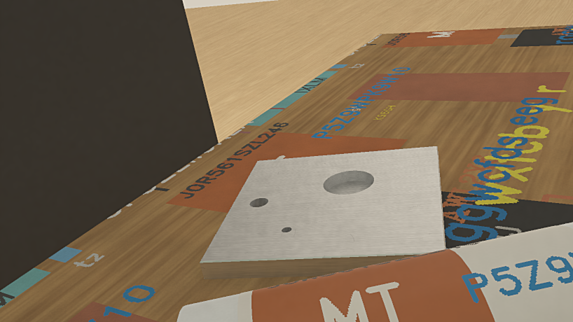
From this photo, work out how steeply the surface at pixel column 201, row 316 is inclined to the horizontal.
6 degrees
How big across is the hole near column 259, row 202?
1cm
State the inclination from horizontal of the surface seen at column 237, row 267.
90 degrees
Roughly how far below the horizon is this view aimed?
24 degrees
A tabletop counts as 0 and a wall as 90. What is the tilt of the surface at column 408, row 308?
17 degrees
